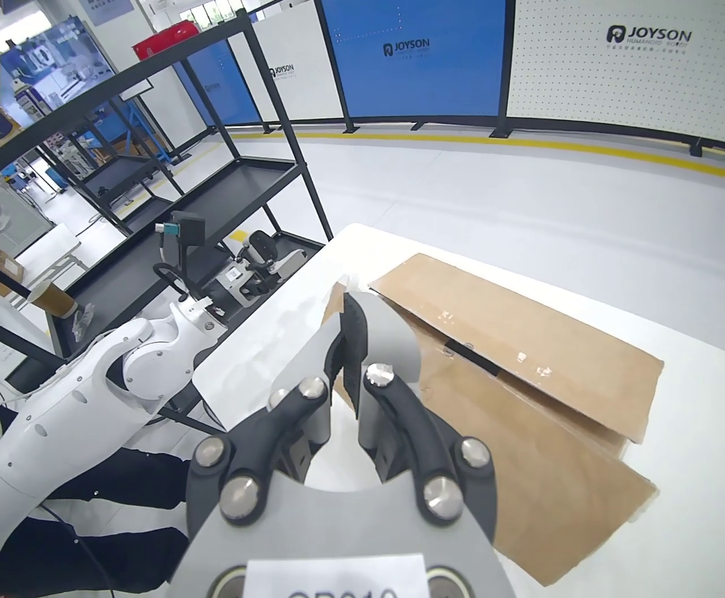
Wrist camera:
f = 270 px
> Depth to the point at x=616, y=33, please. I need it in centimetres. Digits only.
124.6
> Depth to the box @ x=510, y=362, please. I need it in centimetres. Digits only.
27.6
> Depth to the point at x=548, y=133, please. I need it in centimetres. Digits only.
187.5
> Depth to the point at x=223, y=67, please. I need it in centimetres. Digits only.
293.1
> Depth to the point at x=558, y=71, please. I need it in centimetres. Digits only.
154.1
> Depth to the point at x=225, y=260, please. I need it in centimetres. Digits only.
180.3
